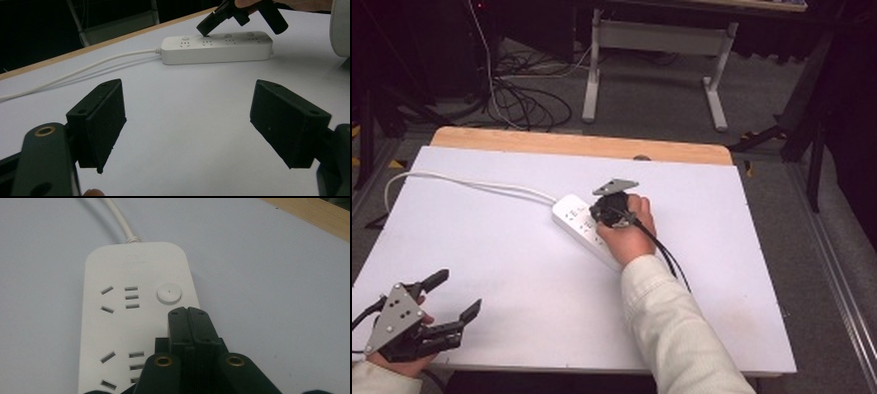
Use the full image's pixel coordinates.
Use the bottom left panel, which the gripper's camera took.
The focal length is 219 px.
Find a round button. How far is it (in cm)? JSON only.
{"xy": [170, 294], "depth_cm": 12.7}
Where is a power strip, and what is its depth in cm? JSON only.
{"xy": [136, 317], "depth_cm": 11.9}
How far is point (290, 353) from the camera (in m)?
0.15
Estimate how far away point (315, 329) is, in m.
0.16
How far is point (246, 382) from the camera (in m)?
0.06
